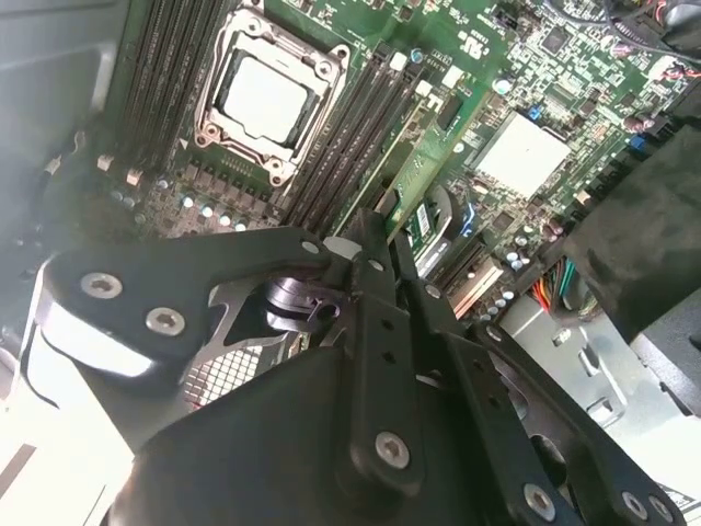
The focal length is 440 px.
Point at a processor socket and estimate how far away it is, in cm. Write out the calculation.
Location: (271, 92)
Opposite edges: (233, 152), (293, 36)
Span in pixels = sqrt((293 - 233)**2 + (152 - 36)**2) = 131 px
Actual span ~ 8.3 cm
Distance = focal length * actual span / span in pixels = 440 * 8.3 / 131 = 27.9 cm
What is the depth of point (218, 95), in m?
0.272
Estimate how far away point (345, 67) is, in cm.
26.3
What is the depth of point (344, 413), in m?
0.073
